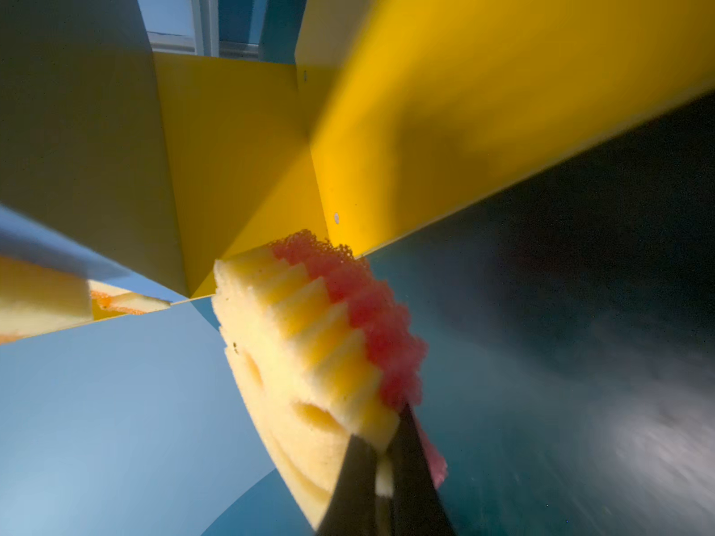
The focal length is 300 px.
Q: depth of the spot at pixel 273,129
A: The depth is 27.7cm.
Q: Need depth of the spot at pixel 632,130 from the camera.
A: Somewhere near 7.8cm.
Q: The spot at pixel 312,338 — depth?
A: 8.5cm.
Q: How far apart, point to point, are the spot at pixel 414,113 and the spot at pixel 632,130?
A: The distance is about 9.4cm.
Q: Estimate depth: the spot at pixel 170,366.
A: Around 51.7cm.
